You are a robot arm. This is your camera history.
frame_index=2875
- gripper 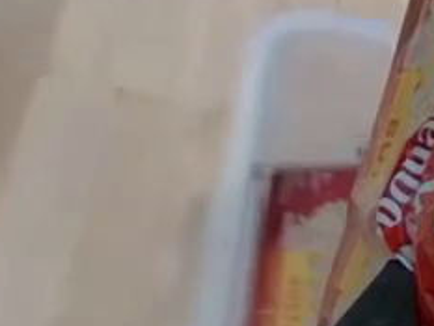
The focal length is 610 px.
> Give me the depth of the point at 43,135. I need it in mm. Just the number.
413
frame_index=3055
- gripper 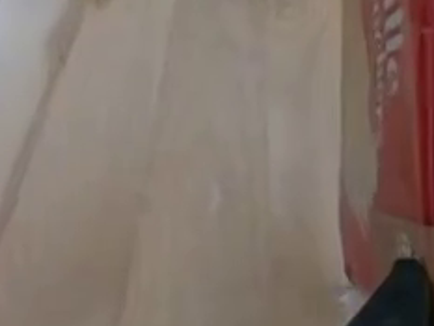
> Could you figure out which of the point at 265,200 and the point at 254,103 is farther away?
point at 254,103
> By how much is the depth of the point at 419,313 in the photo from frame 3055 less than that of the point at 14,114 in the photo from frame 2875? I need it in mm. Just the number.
345
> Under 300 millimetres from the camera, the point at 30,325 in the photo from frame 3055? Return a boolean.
True
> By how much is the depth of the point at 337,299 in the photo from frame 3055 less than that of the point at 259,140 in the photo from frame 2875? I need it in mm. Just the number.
221
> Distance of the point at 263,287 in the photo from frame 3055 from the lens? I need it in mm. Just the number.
195
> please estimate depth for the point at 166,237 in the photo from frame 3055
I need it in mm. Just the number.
216
